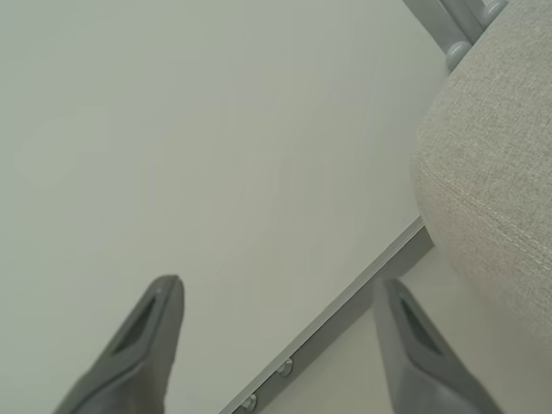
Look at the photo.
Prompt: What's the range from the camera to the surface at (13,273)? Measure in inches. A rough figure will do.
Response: 26

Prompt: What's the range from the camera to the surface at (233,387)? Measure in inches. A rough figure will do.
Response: 32

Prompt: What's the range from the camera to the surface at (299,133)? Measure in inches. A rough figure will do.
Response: 26

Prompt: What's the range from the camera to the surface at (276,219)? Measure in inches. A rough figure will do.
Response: 28

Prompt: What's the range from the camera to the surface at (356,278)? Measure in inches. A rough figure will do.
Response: 30

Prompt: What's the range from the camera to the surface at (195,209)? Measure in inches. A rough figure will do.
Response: 26

